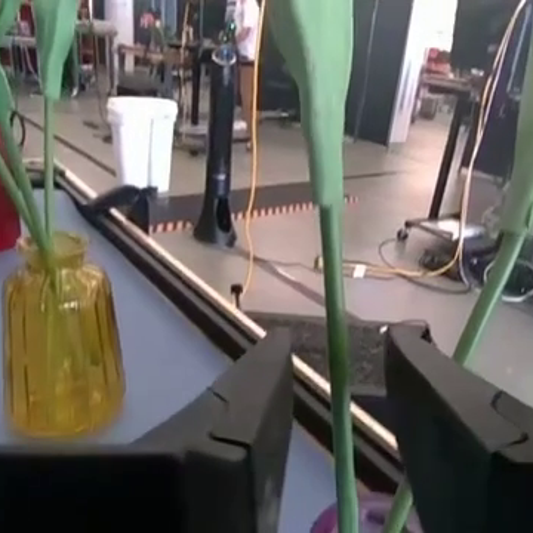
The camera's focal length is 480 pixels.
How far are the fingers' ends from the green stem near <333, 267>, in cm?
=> about 2 centimeters
